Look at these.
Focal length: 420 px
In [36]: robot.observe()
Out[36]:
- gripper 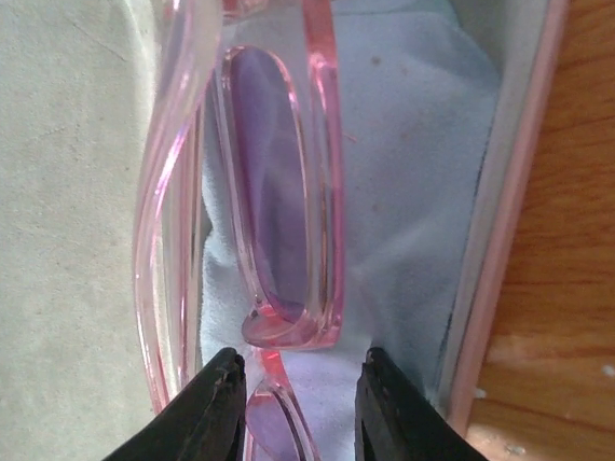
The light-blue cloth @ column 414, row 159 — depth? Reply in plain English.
Close to 7.9 cm.
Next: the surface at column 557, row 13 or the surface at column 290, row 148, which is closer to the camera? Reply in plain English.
I'd say the surface at column 557, row 13.
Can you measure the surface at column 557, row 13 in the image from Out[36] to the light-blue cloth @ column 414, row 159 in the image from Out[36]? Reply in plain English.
Roughly 3.1 cm.
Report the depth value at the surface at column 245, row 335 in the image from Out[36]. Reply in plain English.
Somewhere near 10.4 cm.
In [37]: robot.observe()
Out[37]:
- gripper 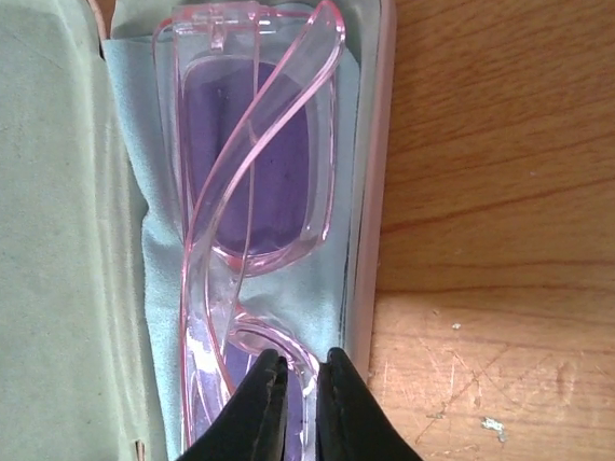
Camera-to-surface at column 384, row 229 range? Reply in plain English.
I'd estimate 10.8 cm.
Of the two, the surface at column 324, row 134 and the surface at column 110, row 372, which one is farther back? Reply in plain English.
It would be the surface at column 110, row 372.
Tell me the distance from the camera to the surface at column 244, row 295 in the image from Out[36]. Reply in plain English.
Depth: 10.2 cm.
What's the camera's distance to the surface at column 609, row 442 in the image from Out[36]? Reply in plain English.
Estimated at 7.5 cm.
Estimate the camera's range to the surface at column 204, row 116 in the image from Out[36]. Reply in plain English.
It's 9.2 cm away.
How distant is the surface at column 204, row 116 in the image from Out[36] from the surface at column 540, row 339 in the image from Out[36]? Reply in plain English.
Approximately 8.0 cm.
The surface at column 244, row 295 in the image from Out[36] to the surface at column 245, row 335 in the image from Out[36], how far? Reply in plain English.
Estimated: 1.0 cm.
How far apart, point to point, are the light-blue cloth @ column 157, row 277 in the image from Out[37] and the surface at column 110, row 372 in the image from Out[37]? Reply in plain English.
Close to 4.5 cm.
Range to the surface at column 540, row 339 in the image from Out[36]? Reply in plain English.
7.7 cm from the camera.
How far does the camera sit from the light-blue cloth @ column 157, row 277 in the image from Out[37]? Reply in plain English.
12.2 cm, roughly.
